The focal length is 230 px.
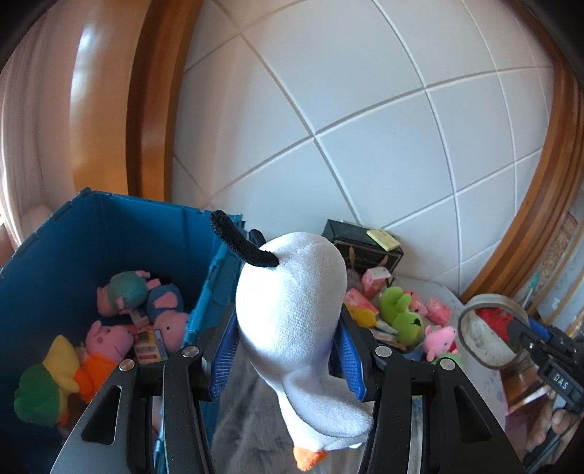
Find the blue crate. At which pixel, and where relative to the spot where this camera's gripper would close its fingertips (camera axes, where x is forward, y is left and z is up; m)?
[215,284], offset (0.143, 0.091, -0.010)

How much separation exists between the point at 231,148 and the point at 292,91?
0.263 meters

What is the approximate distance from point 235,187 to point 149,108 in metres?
0.401

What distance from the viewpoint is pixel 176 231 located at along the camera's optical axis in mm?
423

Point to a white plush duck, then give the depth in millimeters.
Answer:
[292, 320], 83 millimeters

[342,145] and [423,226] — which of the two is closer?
[342,145]

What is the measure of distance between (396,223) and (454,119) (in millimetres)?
477

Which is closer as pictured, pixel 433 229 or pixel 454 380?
pixel 454 380

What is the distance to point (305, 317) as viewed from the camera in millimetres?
84

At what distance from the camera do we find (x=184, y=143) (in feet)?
2.071

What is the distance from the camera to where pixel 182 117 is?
22.69 inches

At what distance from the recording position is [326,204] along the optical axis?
0.764 meters

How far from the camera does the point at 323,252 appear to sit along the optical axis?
0.098 m

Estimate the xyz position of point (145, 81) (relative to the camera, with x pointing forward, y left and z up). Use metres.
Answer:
(0.405, 0.404, 0.477)

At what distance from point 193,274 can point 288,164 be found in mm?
443

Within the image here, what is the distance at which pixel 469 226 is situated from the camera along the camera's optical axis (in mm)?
782

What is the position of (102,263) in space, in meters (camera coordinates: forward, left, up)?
(0.439, 0.481, -0.038)

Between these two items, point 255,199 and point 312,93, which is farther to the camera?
point 255,199

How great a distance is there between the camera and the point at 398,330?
1.895 feet
